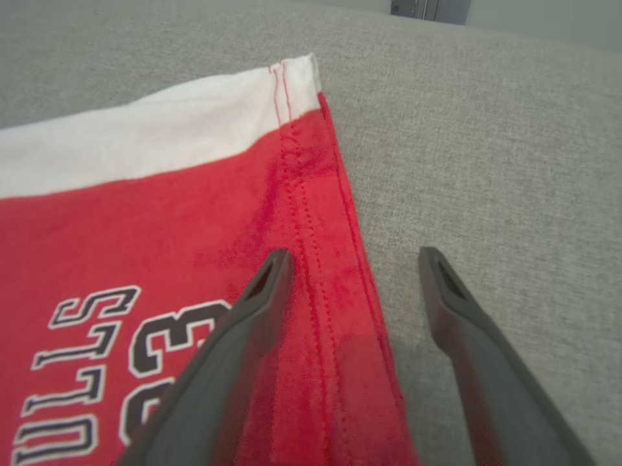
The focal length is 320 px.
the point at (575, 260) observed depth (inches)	3.7
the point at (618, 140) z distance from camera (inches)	4.6
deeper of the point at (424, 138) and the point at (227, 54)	point at (227, 54)
